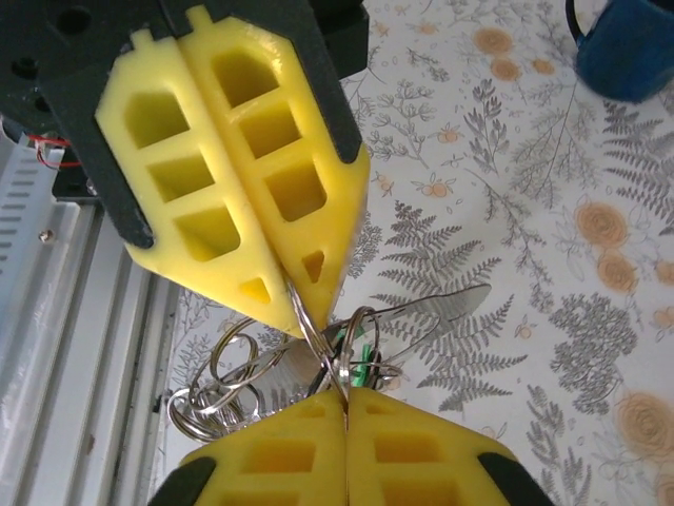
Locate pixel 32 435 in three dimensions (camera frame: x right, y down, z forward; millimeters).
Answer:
(-187, 111, 247)

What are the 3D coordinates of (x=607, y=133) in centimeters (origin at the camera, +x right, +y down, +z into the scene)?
(23.8, -10.6, 36.3)

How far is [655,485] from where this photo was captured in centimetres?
24.5

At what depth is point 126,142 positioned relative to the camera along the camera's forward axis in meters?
0.077

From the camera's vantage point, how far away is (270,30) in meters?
0.078

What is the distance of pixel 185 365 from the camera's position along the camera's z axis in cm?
26.8

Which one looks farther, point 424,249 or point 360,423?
point 424,249

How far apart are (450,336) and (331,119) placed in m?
0.230

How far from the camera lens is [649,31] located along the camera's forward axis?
318 mm

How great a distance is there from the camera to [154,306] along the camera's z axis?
290 millimetres

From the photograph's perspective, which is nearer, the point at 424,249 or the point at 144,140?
the point at 144,140

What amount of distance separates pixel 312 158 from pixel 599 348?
28.3 centimetres

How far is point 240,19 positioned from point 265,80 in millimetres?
12

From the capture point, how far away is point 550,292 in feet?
0.973

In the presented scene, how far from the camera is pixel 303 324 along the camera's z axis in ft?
0.277

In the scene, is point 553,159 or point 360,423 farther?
point 553,159

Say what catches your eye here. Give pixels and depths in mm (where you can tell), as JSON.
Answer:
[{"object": "key blade", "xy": [454, 306], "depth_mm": 290}, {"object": "rail", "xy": [63, 316], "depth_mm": 279}, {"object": "green-headed key", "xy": [363, 365]}]

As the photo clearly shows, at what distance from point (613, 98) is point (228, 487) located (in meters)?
0.455
